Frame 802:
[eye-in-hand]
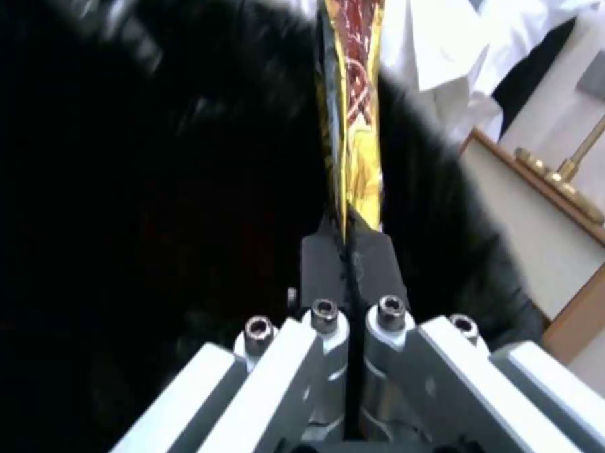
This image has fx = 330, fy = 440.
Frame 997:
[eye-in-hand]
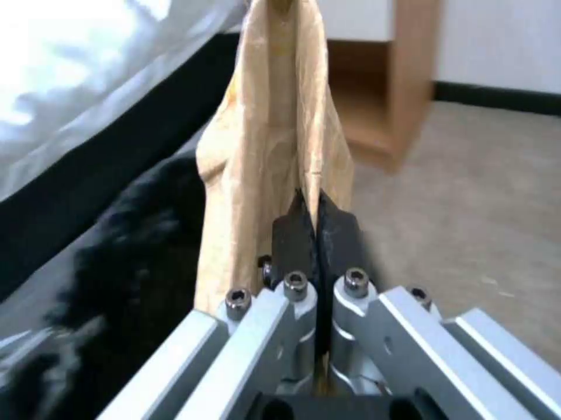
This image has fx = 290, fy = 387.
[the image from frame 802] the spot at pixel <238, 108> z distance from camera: 0.225m
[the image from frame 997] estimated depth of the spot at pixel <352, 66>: 0.993m
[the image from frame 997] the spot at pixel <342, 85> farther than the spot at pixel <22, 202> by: 0.433m
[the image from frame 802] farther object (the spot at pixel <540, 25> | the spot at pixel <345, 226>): the spot at pixel <540, 25>
